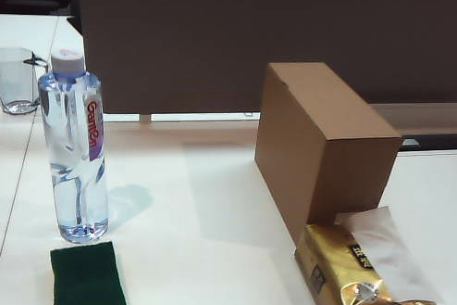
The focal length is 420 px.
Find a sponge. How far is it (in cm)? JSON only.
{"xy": [90, 303], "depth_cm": 42.9}
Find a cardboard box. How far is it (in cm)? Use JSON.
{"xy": [326, 150], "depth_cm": 46.2}
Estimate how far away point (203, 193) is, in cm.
64.8
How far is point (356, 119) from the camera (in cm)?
49.6
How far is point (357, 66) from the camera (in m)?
0.820
